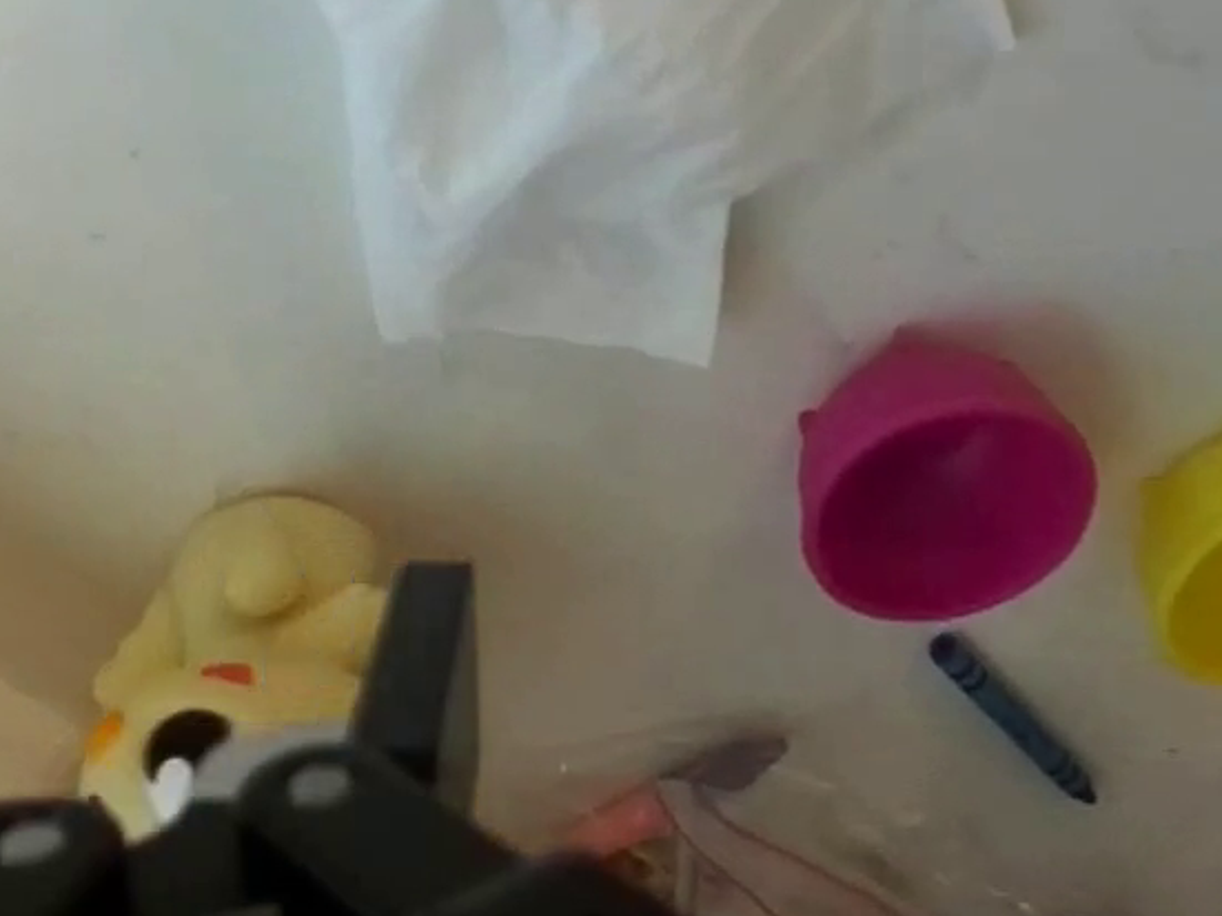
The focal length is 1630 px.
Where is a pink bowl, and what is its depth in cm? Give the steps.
Pixel: (894, 546)
Edge pixels: (822, 584), (1041, 395)
Apparent span = sqrt((1041 - 822)^2 + (584 - 395)^2) = 289 px
True span ≈ 5.9 cm
Distance = focal length * true span / apparent span = 1630 * 5.9 / 289 = 33.3 cm
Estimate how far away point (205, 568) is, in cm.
31.5
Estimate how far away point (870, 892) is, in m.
0.439
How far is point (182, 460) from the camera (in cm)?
32.8
